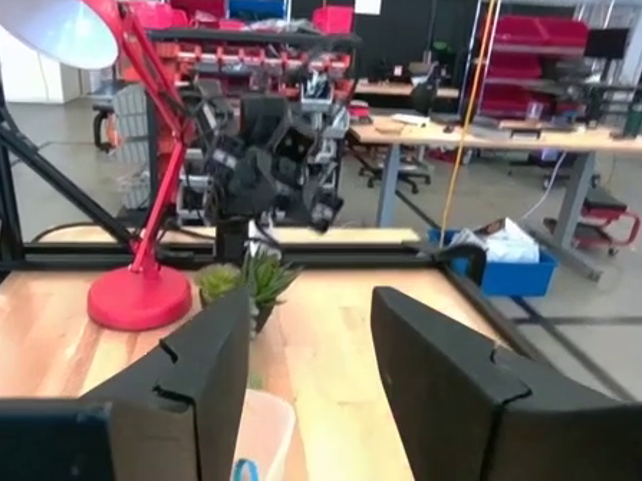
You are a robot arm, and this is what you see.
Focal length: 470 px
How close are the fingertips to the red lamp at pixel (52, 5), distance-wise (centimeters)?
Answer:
About 41.8 cm straight-line.
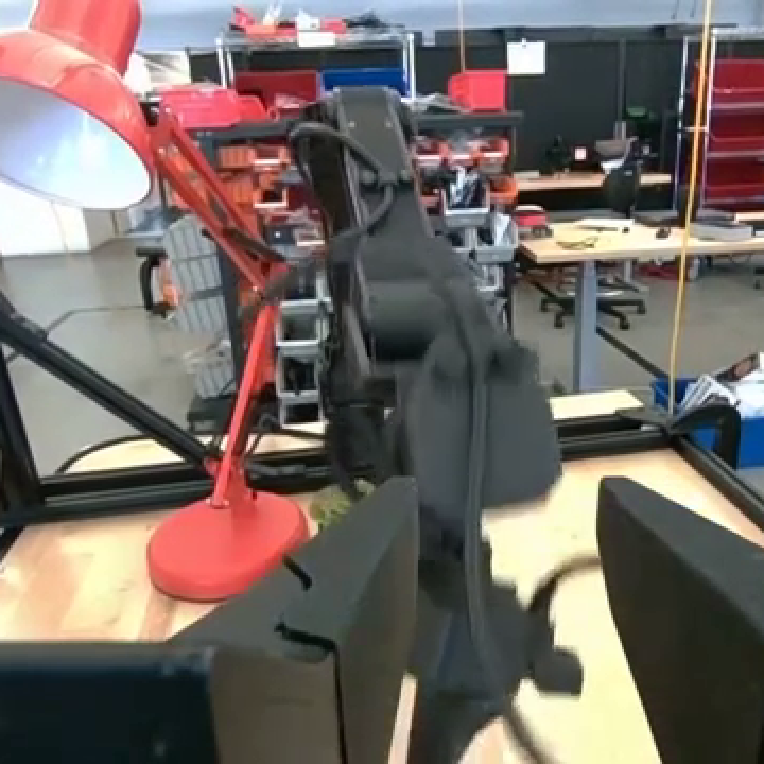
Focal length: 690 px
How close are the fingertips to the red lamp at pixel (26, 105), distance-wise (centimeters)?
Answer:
About 39.8 cm straight-line.
